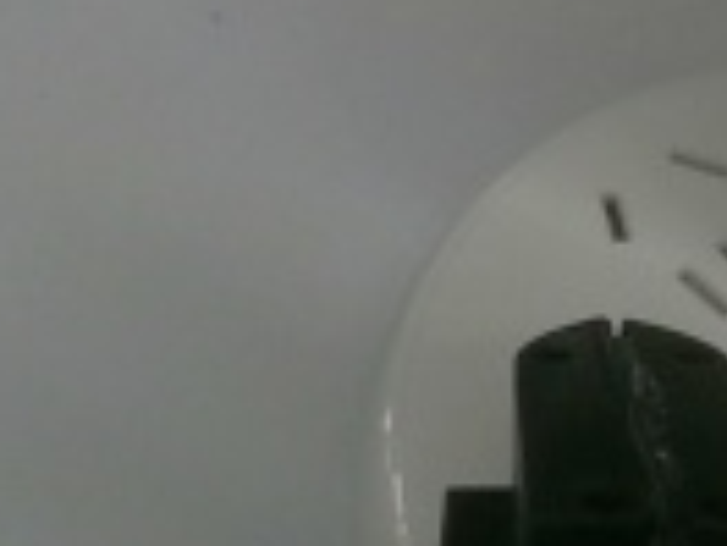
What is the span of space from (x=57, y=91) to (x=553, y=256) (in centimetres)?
10.0

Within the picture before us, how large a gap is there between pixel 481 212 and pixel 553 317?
0.017 metres

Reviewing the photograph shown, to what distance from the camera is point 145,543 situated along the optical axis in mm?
148

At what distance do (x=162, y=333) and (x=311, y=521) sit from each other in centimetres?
3.6

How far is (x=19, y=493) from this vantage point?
153 millimetres

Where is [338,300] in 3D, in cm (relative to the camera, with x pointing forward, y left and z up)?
(17.0, 0.3, -0.4)

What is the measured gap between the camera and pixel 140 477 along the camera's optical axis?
154 millimetres

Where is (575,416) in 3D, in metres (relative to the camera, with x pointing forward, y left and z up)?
(0.084, -0.015, -0.010)

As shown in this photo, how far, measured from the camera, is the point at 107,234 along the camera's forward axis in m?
0.180

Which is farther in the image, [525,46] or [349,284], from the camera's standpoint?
[525,46]

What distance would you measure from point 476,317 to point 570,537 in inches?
2.31

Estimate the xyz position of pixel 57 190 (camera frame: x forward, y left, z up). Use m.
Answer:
(0.187, 0.045, 0.012)

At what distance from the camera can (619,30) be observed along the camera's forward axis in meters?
0.205

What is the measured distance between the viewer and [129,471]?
155 millimetres

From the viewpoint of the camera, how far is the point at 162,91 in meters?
0.199

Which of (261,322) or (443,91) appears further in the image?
(443,91)

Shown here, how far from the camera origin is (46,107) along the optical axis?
0.650ft

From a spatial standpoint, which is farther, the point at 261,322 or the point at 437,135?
the point at 437,135

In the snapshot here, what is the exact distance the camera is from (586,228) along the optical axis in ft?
0.449

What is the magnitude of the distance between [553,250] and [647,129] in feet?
0.077

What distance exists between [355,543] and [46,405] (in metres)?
0.046
